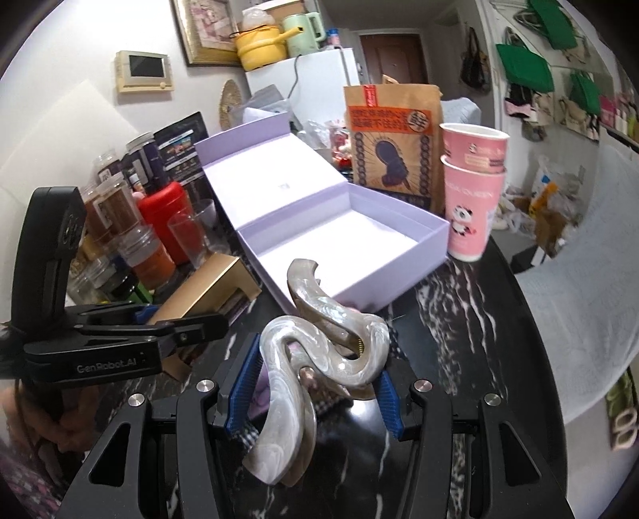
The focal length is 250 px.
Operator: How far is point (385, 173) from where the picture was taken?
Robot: 37.3 cm
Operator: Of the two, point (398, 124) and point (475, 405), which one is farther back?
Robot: point (398, 124)
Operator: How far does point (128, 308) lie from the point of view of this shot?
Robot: 15.5 cm
